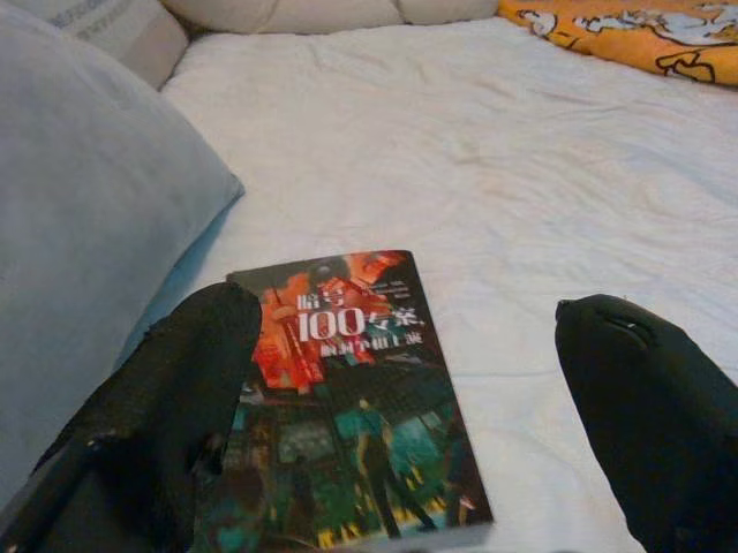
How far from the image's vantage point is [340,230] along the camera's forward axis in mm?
427

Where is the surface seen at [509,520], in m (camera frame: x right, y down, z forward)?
(0.069, 0.125, 0.242)

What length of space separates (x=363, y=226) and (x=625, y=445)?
1.208 ft

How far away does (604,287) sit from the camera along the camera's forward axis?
1.221 feet

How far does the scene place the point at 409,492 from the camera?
24.0cm

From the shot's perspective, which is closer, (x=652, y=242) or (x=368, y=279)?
(x=368, y=279)

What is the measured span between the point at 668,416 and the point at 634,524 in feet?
0.068

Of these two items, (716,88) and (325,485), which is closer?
(325,485)

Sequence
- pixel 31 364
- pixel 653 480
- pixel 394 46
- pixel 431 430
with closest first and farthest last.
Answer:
pixel 653 480 < pixel 31 364 < pixel 431 430 < pixel 394 46

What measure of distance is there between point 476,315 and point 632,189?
0.869ft

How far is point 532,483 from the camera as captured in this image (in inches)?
10.04

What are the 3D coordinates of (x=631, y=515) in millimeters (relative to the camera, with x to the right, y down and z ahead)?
(41, 38, 75)

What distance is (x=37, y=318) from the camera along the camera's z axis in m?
0.215

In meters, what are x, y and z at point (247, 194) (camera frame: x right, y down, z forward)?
(-0.127, -0.084, 0.473)

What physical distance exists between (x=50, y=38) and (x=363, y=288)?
27.3 centimetres

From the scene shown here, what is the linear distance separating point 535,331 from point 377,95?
0.479m

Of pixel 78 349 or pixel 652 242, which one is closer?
pixel 78 349

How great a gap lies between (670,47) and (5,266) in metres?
0.914

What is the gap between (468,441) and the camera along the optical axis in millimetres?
260

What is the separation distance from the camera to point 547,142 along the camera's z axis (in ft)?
1.872

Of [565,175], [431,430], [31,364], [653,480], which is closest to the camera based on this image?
[653,480]

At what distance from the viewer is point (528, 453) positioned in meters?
0.267

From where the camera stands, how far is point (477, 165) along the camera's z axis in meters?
0.527
